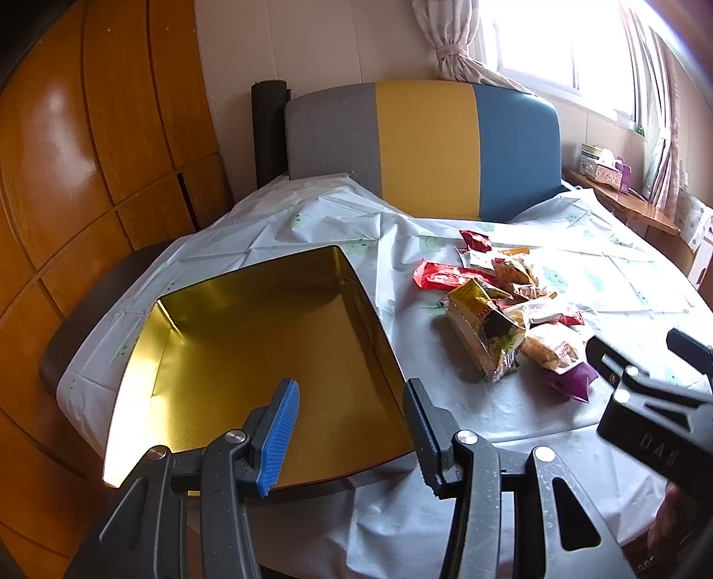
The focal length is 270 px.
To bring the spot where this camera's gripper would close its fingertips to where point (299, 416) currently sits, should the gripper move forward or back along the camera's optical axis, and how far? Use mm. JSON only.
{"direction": "forward", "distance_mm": 101}

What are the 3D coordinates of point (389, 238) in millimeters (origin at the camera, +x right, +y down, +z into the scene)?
(65, -122, 440)

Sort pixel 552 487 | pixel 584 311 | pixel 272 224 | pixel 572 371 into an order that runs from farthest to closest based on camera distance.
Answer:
pixel 272 224
pixel 584 311
pixel 572 371
pixel 552 487

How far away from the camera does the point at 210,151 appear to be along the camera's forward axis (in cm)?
112.3

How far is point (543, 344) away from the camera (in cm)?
21.5

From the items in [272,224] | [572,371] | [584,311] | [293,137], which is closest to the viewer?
[572,371]

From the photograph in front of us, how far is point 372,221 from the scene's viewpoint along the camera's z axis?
0.508 m

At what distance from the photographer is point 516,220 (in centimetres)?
84.8

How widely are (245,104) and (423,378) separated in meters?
1.501

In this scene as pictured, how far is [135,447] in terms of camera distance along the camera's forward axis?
191mm

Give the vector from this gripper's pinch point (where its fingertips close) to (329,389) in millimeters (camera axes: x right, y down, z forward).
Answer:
(-19, 38, 119)

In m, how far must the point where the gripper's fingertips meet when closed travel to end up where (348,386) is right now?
0.124

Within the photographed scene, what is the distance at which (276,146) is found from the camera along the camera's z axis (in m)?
1.008

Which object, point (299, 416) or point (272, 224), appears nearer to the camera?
point (299, 416)

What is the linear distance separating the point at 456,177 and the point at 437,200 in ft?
0.385

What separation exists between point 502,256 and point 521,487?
0.336 m

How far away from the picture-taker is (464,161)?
0.834 meters

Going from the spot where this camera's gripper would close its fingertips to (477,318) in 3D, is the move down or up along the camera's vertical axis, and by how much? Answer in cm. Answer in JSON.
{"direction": "up", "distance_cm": 2.8}

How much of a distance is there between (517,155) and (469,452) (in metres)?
1.108

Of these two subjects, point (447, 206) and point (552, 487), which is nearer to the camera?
point (552, 487)

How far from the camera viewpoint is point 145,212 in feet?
2.628

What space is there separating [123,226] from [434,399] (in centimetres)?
109.1

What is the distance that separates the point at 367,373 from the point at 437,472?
193 mm

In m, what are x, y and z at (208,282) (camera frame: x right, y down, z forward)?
(-0.193, -0.039, 0.336)

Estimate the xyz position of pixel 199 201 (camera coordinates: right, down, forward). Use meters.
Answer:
(-0.737, -0.537, 1.116)

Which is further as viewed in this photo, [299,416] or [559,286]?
[559,286]

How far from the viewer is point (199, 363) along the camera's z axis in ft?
0.955
